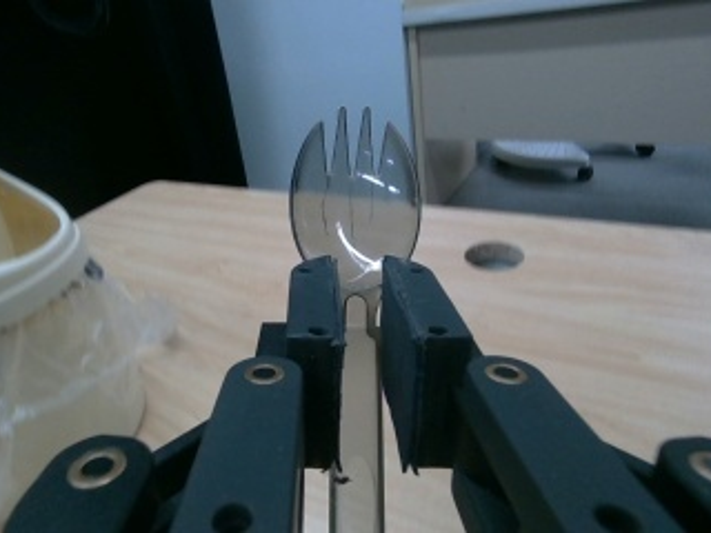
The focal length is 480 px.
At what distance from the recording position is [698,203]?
161.3 centimetres

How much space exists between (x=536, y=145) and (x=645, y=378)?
5.782ft

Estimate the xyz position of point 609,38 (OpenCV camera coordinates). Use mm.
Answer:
(615, -553, 1217)

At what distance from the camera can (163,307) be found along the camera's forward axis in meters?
0.42

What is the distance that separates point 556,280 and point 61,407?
346 millimetres

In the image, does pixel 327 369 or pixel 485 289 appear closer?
pixel 327 369

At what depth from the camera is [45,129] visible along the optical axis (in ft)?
4.26

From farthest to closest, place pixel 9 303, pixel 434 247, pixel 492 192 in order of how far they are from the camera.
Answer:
pixel 492 192 > pixel 434 247 > pixel 9 303

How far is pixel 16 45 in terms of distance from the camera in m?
1.20

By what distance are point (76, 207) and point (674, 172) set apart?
2.05 metres

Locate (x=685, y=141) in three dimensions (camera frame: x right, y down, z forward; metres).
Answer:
(0.812, -0.311, 1.255)

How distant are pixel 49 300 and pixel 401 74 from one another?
142.9 cm

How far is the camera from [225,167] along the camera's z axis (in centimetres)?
170.1

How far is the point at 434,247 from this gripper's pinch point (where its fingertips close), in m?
0.35

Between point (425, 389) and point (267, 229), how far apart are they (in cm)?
47.6

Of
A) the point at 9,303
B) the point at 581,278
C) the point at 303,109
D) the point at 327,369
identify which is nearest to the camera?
the point at 327,369

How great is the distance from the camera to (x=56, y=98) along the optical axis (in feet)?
4.31

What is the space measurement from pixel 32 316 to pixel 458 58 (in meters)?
1.40

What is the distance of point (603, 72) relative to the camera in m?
1.26

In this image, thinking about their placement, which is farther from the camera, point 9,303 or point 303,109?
point 303,109

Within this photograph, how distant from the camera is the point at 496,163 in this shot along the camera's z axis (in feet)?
6.85

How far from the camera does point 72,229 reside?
254mm

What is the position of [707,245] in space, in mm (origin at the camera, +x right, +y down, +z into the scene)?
(279, -17, 405)

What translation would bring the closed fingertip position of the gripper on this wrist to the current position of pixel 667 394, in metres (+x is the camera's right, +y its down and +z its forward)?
(0.174, 0.065, 0.170)

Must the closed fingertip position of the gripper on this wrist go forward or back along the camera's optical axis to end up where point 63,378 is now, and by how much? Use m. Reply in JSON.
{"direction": "forward", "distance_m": 0.121}

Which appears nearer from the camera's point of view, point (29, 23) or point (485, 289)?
point (485, 289)

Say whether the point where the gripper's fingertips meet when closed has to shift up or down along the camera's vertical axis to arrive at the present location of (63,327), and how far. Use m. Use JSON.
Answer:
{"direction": "down", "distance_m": 0.025}
